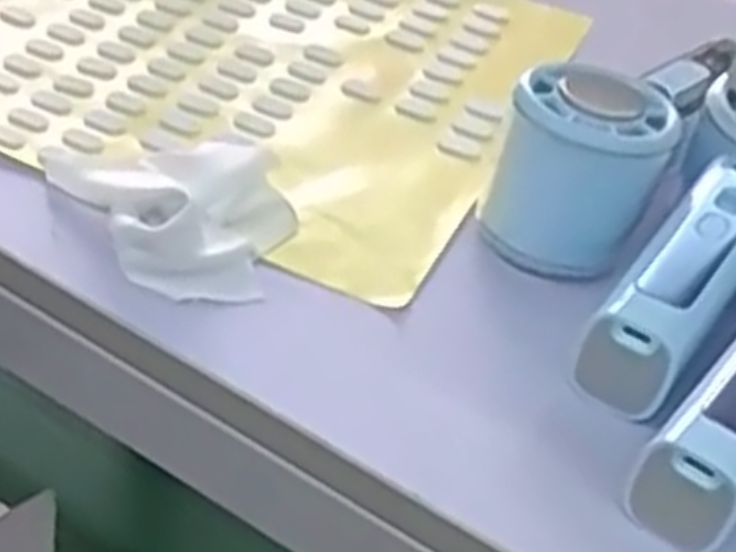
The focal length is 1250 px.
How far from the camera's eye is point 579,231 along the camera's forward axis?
1.517ft

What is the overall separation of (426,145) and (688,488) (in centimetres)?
21.0

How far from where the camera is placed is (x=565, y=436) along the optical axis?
417 mm

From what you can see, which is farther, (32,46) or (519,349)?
(32,46)

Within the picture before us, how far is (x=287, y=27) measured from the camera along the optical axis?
1.908ft

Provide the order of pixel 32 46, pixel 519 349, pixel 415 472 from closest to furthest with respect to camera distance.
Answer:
1. pixel 415 472
2. pixel 519 349
3. pixel 32 46

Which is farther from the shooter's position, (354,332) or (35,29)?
(35,29)

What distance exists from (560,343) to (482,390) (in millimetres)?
37

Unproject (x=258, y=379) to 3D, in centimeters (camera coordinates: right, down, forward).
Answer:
(-3.6, 3.4, 41.1)

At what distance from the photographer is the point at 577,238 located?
18.27 inches

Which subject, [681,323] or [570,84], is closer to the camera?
[681,323]

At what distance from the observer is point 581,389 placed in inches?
16.78

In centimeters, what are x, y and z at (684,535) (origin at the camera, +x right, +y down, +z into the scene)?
(9.0, 7.5, 36.8)

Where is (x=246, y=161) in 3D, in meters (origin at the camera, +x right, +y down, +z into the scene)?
(-0.046, -0.042, 0.466)

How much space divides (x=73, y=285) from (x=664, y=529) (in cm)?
20.9

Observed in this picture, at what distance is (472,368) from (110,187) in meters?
0.145

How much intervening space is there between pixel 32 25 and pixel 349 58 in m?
0.143

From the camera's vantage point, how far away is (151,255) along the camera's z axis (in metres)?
0.426

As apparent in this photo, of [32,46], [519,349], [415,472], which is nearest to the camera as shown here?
[415,472]

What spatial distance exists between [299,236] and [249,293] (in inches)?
1.53

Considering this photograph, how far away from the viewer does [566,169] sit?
450mm

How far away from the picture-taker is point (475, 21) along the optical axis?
0.605 meters

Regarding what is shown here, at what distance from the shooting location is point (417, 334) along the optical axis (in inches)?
17.11
